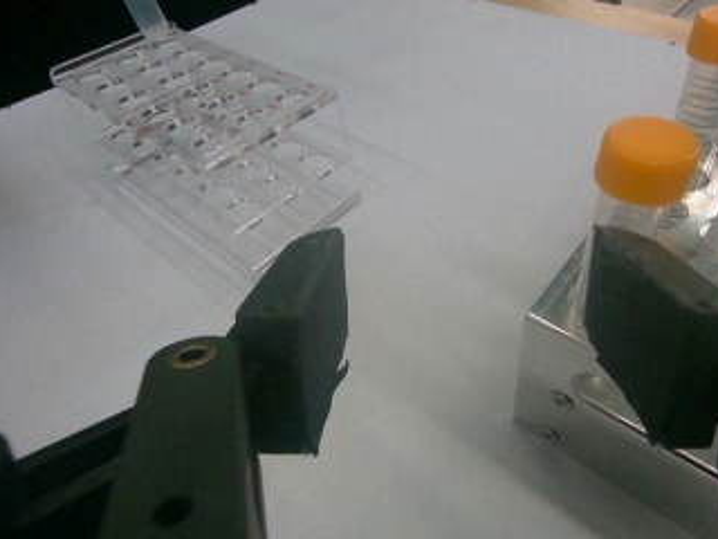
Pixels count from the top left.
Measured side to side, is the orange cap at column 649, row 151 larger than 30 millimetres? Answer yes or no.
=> no
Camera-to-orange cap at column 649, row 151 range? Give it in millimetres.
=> 104 millimetres
